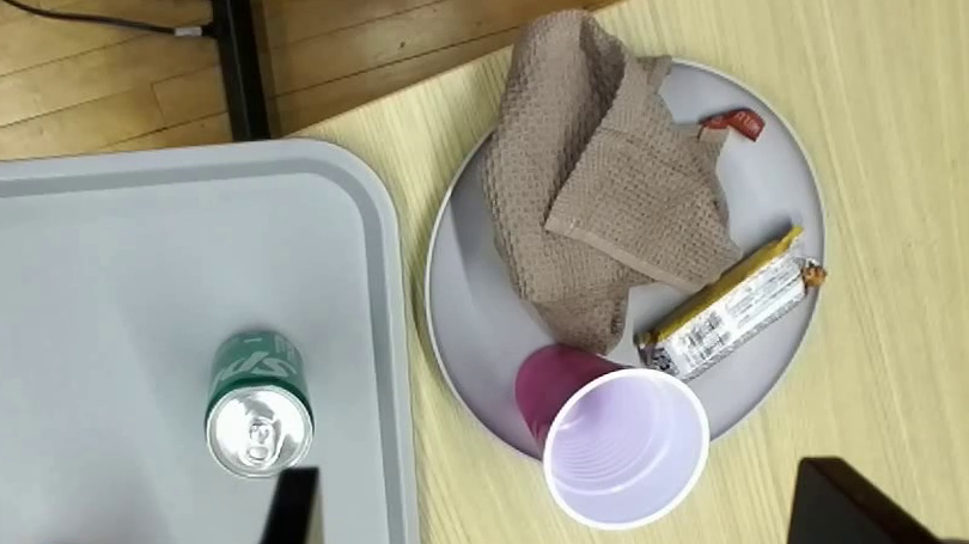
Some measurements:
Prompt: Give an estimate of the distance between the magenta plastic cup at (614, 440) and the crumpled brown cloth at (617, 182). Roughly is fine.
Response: approximately 16 cm

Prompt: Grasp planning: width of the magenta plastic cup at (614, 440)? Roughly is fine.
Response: approximately 10 cm

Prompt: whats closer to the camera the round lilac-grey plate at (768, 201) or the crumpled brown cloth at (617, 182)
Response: the crumpled brown cloth

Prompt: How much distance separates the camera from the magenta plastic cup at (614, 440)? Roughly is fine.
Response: approximately 54 cm

